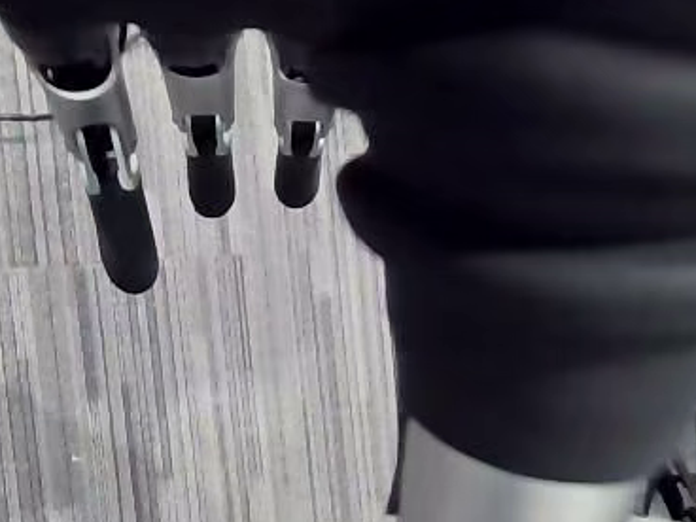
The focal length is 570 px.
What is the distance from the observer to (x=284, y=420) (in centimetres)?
65.0

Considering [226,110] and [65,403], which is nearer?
[226,110]

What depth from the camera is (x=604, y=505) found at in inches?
2.70

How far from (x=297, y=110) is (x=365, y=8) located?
9.4cm

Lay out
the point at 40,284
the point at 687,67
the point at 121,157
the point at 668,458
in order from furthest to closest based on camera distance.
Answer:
the point at 40,284 > the point at 121,157 > the point at 668,458 > the point at 687,67

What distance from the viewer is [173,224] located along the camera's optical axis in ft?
1.852

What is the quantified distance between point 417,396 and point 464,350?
0.43 inches

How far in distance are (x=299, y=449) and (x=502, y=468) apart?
2.065 ft

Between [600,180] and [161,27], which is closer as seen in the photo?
[600,180]

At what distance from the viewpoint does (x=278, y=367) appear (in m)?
0.647

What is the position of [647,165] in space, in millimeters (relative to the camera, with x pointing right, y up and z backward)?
(25, 8, -54)

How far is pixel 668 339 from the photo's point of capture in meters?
0.059

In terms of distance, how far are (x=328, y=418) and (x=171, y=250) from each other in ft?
0.926

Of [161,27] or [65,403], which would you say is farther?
[65,403]

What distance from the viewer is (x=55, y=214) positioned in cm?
48.8

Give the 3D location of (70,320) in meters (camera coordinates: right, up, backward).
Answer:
(-0.255, -0.055, -0.497)

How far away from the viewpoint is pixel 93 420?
1.676 ft

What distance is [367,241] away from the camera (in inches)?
2.81

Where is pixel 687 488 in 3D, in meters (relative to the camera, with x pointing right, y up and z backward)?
(0.602, -0.413, -1.118)

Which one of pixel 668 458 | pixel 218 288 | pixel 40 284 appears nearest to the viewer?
pixel 668 458

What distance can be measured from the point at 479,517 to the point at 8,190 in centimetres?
50.8

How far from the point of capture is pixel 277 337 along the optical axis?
0.645m

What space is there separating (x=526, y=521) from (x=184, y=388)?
549 millimetres
